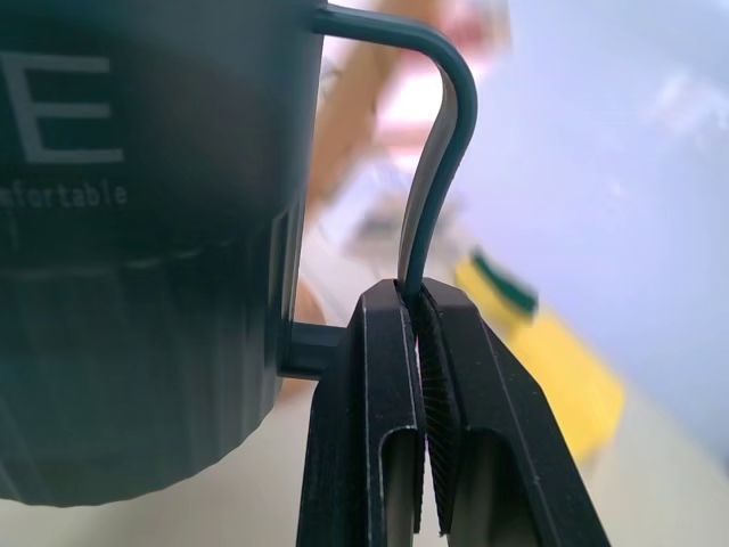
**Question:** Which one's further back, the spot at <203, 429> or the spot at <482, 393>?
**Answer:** spot at <203, 429>

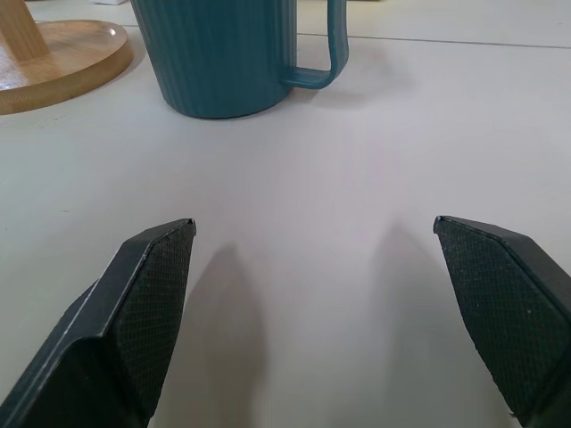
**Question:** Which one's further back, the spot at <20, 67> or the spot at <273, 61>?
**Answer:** spot at <20, 67>

